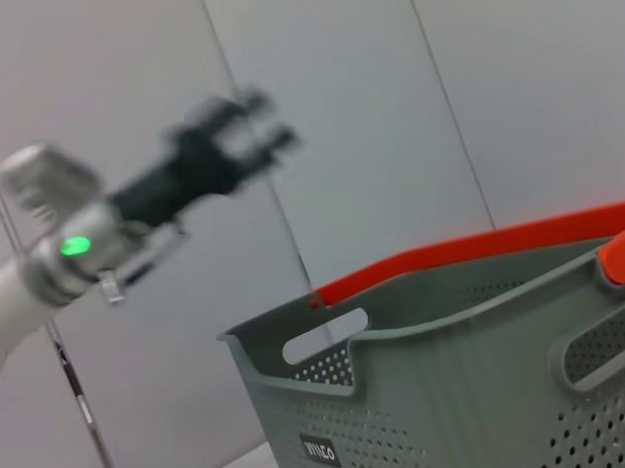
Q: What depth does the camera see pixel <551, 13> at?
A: About 0.498 m from the camera.
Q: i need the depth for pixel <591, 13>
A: It's roughly 0.470 m from the lens.
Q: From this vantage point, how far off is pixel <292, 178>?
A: 0.916 m, roughly.
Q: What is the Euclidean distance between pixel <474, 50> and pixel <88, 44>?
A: That's roughly 0.570 m.
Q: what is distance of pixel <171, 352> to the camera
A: Estimated at 0.878 m.
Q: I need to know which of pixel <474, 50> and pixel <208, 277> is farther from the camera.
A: That would be pixel <208, 277>.
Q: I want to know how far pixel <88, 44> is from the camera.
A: Depth: 0.887 m.
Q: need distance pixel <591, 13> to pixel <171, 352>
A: roughly 0.671 m
